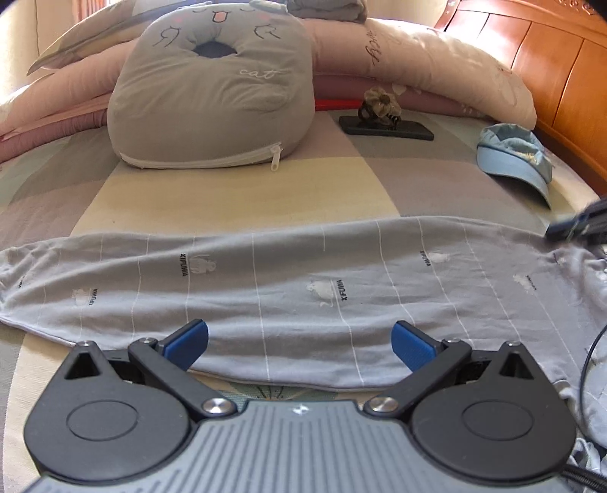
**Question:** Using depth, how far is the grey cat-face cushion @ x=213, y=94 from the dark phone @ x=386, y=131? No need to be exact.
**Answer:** 27 cm

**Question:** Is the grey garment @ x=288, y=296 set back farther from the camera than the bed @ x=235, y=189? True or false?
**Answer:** false

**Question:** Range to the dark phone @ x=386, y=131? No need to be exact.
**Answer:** 41 cm

